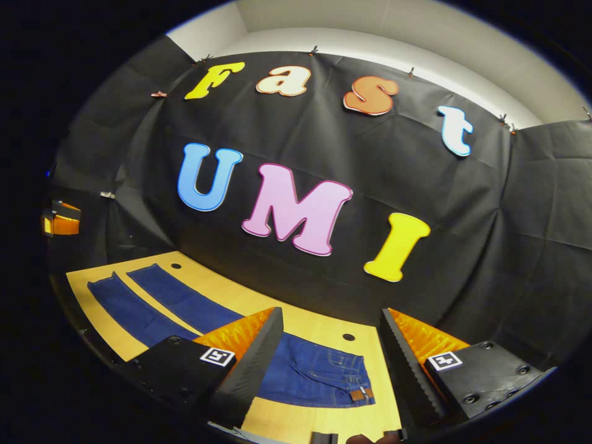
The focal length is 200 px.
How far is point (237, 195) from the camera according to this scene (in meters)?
0.71

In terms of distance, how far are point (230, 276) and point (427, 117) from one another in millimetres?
1093

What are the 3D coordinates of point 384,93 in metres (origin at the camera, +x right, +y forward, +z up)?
(0.318, 0.563, 0.586)

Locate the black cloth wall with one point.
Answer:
[518,234]

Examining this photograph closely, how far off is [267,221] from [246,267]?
23.9 centimetres

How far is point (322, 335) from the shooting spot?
0.59m

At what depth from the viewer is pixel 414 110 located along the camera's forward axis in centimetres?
53.9

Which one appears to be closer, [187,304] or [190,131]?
[187,304]

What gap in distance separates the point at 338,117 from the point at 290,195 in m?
0.37

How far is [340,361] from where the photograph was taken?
44.3cm

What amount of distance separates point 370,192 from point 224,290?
26.43 inches

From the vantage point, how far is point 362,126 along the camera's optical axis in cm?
59.7

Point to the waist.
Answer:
[357,379]

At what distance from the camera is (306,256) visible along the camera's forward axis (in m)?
0.69

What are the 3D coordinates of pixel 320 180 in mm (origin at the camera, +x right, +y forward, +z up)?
(80, 639, 157)

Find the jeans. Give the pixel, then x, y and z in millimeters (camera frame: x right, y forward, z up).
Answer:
[308, 372], at (10, 375, -448)

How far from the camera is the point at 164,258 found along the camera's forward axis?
746mm

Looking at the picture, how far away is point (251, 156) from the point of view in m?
0.69

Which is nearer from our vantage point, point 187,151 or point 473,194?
point 473,194
